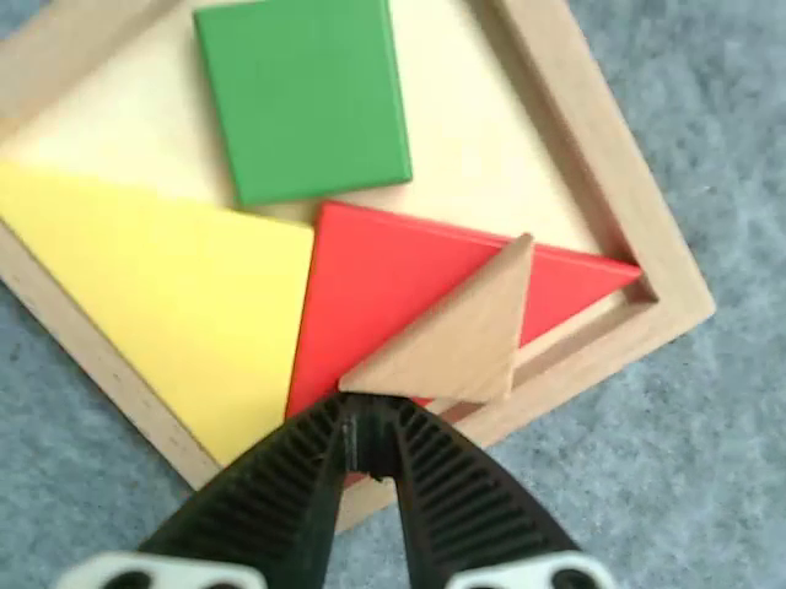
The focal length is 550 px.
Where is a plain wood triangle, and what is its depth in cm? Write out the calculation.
Position in the image: (461, 330)
Edges: (431, 308), (502, 396)
Size in pixels = √((502 - 431)² + (396 - 308)²) = 113 px
Physical size ≈ 2.4 cm
Distance from the camera = focal length · physical size / size in pixels = 550 · 2.4 / 113 = 11.7 cm
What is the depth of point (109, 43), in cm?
10.1
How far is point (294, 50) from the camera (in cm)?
10.1
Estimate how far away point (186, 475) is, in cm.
12.6
